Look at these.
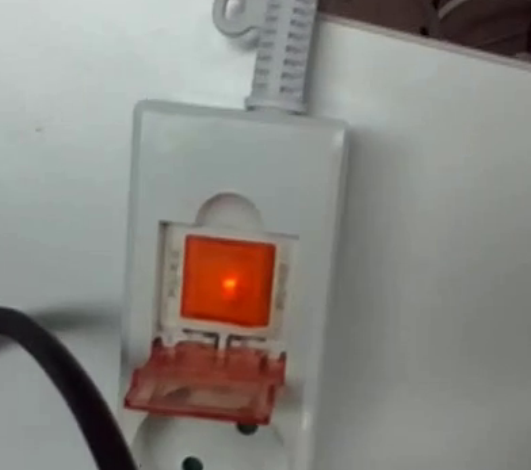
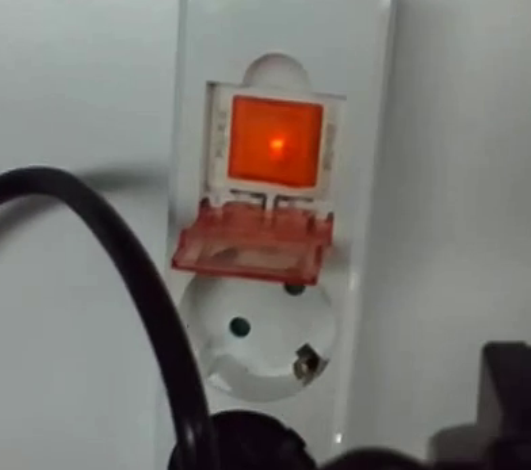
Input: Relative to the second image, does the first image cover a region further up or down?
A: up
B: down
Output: A
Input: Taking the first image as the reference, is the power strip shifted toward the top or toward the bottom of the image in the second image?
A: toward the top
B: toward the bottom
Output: A
